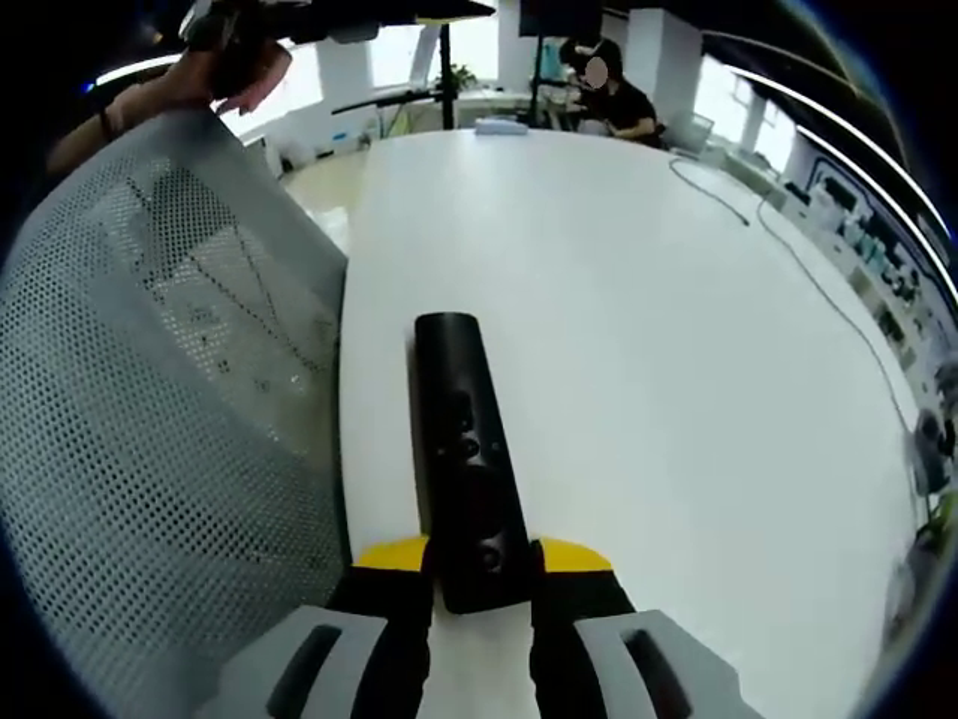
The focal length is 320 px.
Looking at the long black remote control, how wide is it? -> 0.034 metres
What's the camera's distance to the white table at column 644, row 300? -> 0.212 metres
